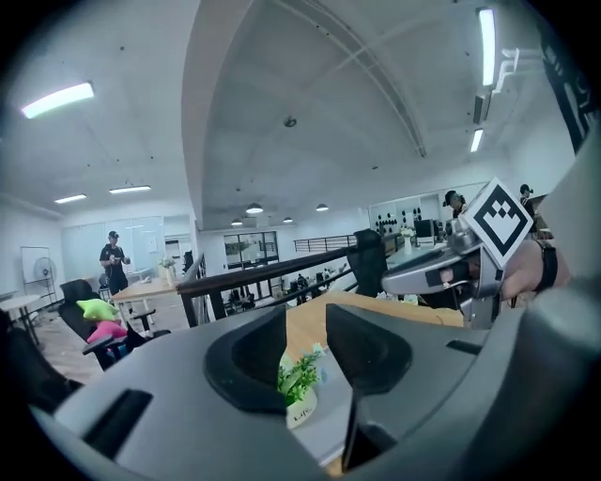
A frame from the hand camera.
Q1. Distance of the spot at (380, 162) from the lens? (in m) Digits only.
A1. 4.50

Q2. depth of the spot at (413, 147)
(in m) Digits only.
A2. 3.39

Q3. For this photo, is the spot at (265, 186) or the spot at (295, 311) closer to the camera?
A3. spot at (295, 311)

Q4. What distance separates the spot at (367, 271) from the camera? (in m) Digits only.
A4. 1.18

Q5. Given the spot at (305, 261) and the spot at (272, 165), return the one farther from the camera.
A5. spot at (272, 165)

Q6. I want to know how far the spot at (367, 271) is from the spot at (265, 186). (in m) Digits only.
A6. 5.50

